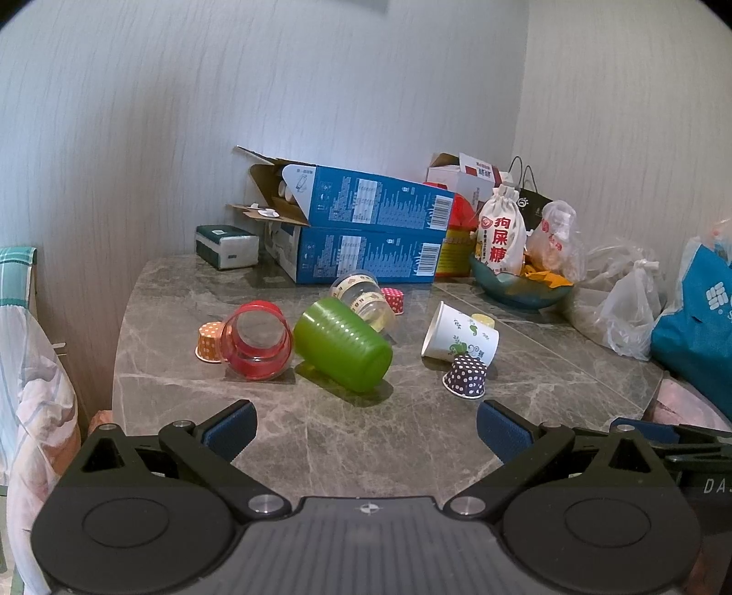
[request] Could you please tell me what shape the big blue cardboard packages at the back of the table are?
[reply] Rectangular boxes
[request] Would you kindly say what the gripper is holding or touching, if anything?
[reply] The gripper isn't holding anything; its jaws are open and empty.
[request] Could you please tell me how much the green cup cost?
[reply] I'm afraid I can't tell the price of the green cup from a photo.
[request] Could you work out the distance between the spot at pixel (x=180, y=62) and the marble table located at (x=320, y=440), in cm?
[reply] 77.6
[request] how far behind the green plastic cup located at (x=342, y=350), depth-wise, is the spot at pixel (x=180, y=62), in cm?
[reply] 16.9
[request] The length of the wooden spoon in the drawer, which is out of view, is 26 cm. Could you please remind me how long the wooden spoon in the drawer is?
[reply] The wooden spoon in the drawer is 26 cm long.
